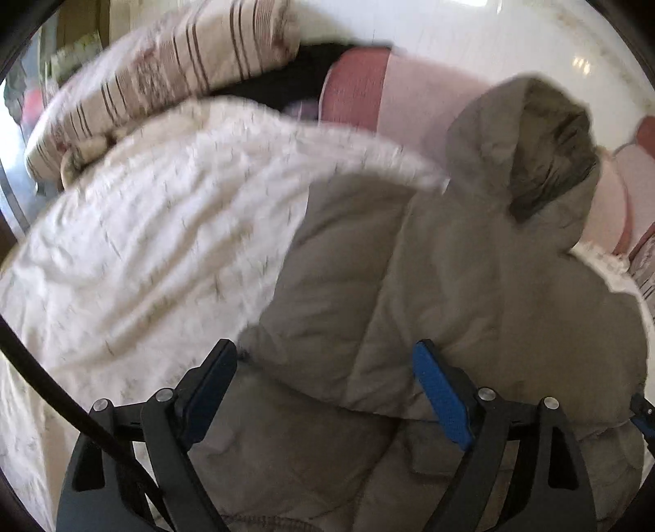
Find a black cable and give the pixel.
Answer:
[41,376]

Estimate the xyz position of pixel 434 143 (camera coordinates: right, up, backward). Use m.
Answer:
(0.163, 0.196, -0.316)

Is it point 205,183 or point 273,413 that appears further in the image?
point 205,183

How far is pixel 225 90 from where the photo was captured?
35.2 centimetres

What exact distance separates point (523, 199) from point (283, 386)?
0.406 m

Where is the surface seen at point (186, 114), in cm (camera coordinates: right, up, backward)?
(-25.1, 28.6, -33.5)

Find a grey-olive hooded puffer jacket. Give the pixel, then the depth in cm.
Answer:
[450,286], 12.9 cm

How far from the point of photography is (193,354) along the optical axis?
0.156m

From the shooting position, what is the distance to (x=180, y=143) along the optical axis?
326mm

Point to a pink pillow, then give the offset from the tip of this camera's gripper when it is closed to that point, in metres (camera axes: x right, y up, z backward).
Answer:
(409, 98), offset (0.126, 0.300, -0.167)

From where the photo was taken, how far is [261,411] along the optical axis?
0.115 metres

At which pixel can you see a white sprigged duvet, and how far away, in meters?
[163, 245], 0.212 meters

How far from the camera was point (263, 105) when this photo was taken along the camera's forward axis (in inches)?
14.96

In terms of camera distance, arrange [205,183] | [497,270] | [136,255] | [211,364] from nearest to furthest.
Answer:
[211,364] → [497,270] → [136,255] → [205,183]

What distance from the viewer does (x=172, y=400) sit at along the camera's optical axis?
0.064 m

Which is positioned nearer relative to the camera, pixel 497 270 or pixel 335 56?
pixel 497 270

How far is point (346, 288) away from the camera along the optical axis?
0.434 ft

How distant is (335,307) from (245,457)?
93mm

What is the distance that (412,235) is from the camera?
15.2 cm

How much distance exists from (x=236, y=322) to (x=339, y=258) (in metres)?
0.095
